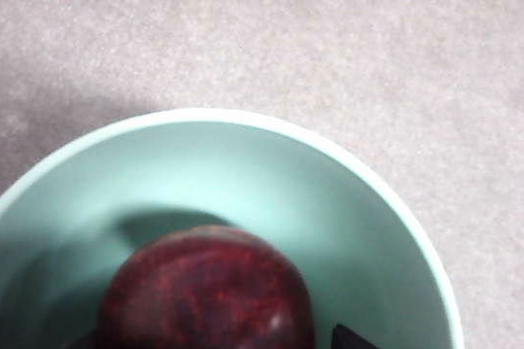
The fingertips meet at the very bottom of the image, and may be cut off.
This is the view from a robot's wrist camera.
Input: What's nearer the fingertips, the plum seen at <205, 342> or the bowl seen at <192, 161>? Reply in plain English.
Output: Comparing the plum seen at <205, 342> with the bowl seen at <192, 161>, the fingertips are nearer to the plum.
